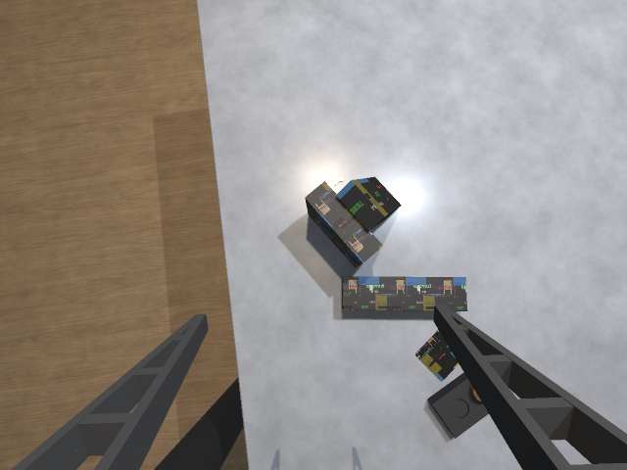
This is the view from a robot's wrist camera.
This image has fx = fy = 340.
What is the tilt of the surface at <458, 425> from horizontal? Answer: 0°
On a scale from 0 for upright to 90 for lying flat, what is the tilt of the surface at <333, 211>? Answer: 90°
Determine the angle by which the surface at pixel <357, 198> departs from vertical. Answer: 61°
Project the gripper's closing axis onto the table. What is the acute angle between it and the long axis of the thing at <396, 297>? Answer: 3°
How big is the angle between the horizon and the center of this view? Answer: 81°
